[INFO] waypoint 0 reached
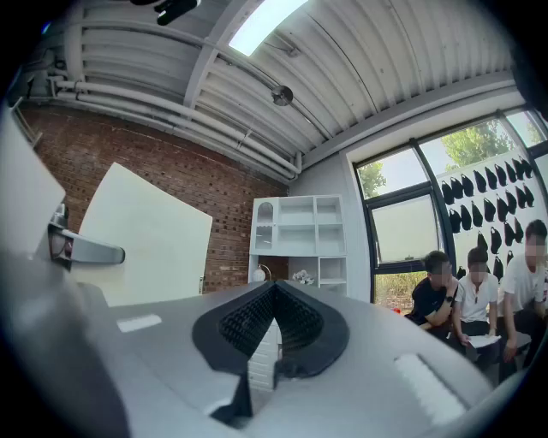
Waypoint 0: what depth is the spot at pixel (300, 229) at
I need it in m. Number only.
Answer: 1.5
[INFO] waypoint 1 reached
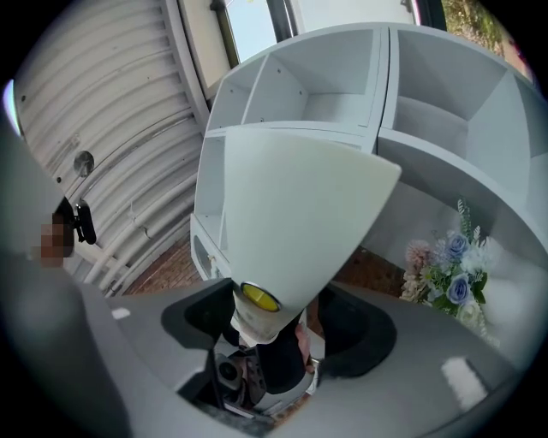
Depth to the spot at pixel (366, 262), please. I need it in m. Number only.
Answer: 0.7
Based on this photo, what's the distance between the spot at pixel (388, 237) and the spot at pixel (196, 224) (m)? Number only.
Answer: 1.0
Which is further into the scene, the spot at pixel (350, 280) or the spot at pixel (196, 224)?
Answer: spot at pixel (350, 280)
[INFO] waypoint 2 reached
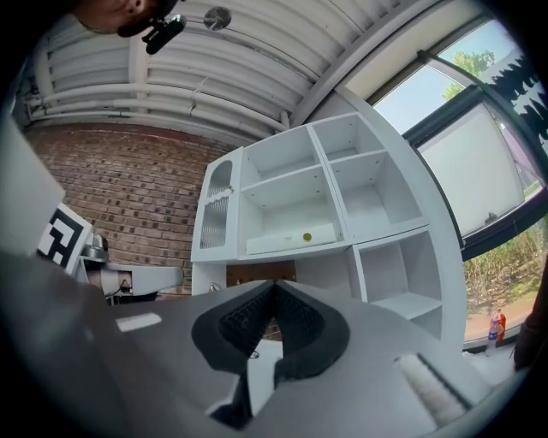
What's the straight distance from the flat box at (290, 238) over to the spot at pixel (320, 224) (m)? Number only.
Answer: 0.3
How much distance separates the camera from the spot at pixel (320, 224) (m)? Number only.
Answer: 0.6
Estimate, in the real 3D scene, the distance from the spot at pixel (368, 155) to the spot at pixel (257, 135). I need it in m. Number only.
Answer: 1.1
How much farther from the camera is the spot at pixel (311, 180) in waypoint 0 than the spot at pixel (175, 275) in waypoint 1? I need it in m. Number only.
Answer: 1.1
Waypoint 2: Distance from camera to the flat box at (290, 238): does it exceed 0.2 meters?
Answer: yep
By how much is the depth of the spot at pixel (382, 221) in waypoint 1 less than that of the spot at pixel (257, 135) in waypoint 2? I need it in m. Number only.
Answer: 0.6
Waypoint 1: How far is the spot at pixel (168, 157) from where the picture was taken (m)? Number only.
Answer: 1.0
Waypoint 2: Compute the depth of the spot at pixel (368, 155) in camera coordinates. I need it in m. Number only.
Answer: 0.4
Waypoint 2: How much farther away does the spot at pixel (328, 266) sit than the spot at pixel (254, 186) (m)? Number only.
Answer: 0.3
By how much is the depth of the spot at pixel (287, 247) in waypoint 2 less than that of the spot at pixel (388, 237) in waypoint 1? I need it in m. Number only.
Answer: 0.2
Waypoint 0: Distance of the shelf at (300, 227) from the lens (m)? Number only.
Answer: 1.4
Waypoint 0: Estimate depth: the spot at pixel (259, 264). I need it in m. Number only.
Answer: 1.5
